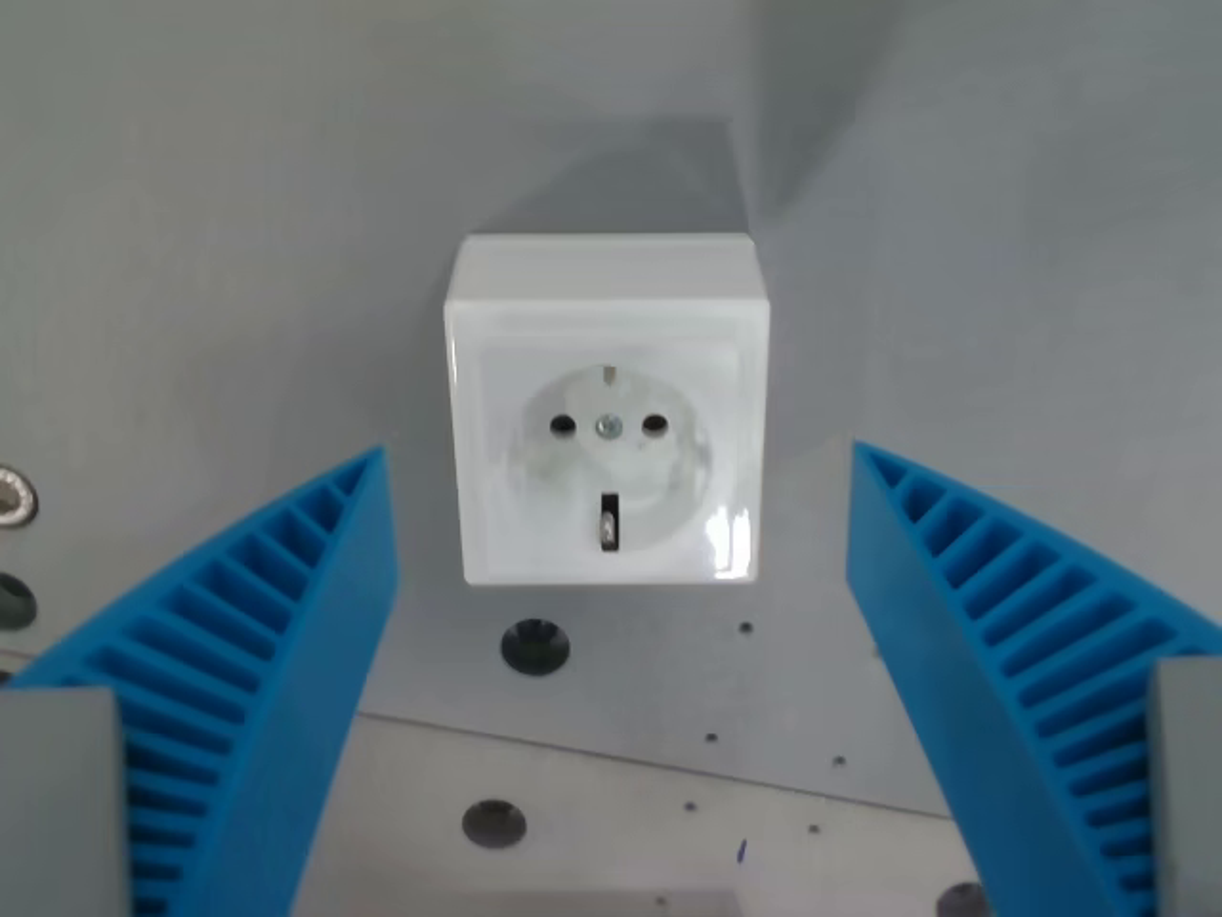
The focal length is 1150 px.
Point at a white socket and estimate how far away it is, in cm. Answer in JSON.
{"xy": [608, 354], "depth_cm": 21.4}
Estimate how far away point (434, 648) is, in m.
0.302
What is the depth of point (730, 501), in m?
0.228
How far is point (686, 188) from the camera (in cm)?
24.9
